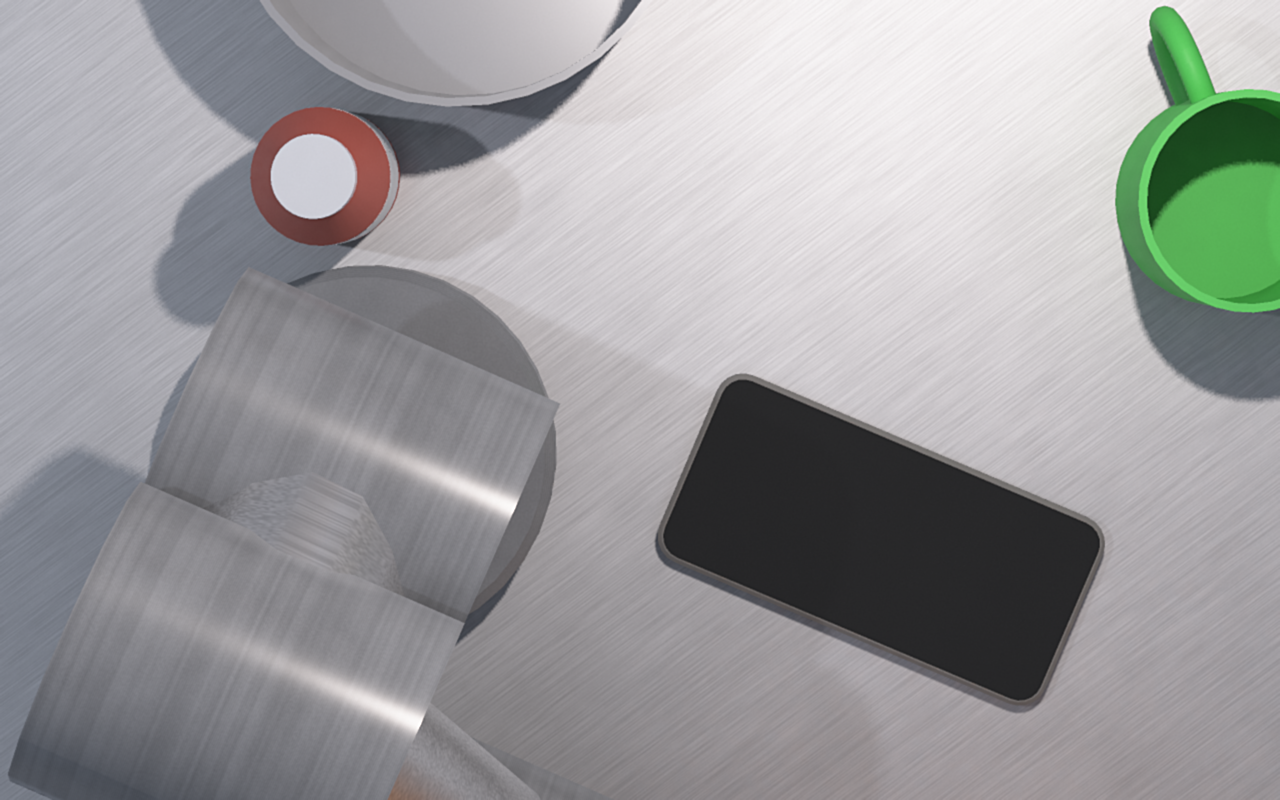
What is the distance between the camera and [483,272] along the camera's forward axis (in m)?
1.934

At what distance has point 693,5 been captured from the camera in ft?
6.331

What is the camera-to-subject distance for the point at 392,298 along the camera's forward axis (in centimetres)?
190.0

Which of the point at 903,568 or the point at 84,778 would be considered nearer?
the point at 84,778

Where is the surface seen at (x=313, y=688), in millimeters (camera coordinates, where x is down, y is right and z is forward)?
(93, -105, 1639)

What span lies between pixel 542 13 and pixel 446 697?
0.262m

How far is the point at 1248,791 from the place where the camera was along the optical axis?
194.2 cm

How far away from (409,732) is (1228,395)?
1.424 ft

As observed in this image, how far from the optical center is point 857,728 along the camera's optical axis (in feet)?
6.370

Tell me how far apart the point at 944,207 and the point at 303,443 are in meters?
0.337

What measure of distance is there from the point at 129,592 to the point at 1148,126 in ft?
1.572

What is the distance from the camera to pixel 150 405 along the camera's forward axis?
193.7 centimetres

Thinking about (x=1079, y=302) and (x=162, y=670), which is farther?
(x=1079, y=302)

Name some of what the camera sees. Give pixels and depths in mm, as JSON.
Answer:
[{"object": "mug", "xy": [1204, 184], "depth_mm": 1928}]

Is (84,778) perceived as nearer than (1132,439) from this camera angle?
Yes

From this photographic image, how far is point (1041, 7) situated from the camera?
6.331 ft

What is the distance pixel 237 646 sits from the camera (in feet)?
5.379

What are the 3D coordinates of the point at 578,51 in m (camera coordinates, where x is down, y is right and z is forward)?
(-0.132, -0.023, 1.927)
